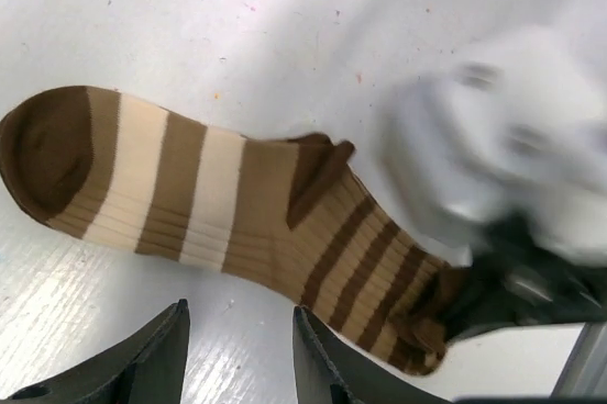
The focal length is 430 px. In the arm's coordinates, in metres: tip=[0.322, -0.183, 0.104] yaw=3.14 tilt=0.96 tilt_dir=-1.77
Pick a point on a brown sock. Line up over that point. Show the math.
Brown sock: pixel (102, 166)
Where the gripper would land: (203, 302)
Gap right in the image ~ -0.055 m
Gap up in the image ~ 0.071 m
Image right, in the arm's axes = (cos(yaw), sin(yaw)) = (cos(3.14), sin(3.14)) = (-1.000, 0.002)
Image up, in the arm's axes = (-sin(yaw), cos(yaw)) = (-0.002, -1.000)
Move = gap right * image right + gap up * image up = -0.055 * (-1.000, 0.002) + 0.071 * (-0.002, -1.000) = (0.055, -0.071) m
New position = tip + move = (0.322, -0.183) + (0.055, -0.071) = (0.377, -0.254) m
Distance to move = sqrt(0.055**2 + (-0.071)**2) = 0.090 m
Already lined up (within 0.02 m)? 0.090 >= 0.02, so no
